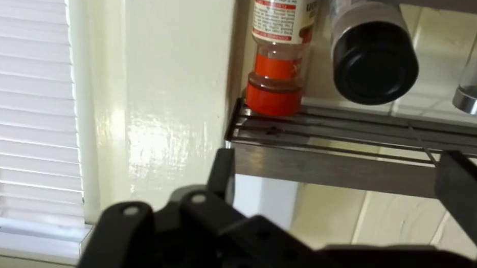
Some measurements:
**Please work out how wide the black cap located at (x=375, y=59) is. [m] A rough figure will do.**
roughly 0.04m

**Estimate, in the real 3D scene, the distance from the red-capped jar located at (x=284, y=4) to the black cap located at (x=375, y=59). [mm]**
roughly 84mm

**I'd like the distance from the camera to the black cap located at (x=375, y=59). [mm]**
roughly 191mm

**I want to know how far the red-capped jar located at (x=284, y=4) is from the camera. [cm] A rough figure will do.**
roughly 25cm

